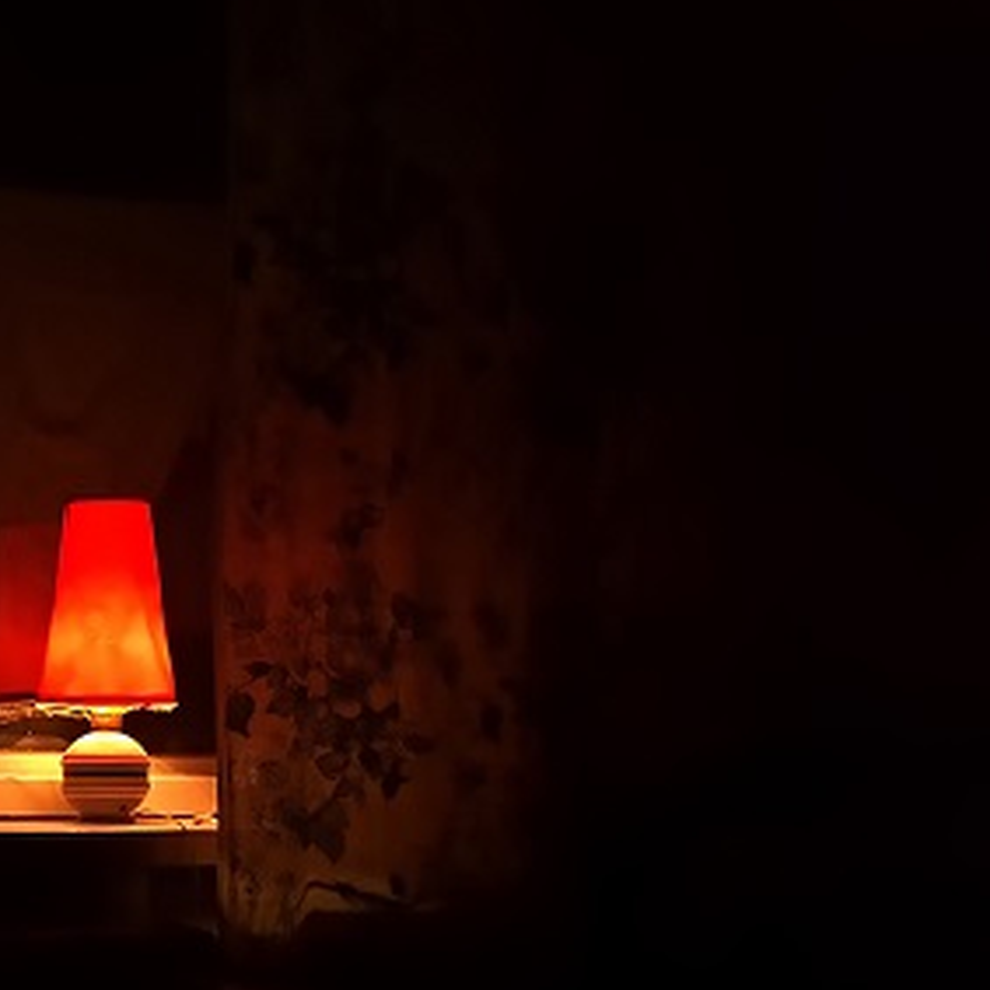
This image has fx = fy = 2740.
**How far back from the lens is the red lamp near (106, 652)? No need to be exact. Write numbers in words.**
two hundred seventy-eight centimetres

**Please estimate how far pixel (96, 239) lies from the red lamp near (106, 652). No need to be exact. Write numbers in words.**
forty-eight centimetres

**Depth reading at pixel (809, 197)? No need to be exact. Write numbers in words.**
one hundred seventy-four centimetres

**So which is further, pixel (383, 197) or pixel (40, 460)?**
pixel (40, 460)

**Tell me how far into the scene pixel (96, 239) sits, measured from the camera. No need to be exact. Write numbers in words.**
two hundred ninety-four centimetres

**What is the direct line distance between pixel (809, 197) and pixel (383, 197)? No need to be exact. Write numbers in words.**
thirty-nine centimetres

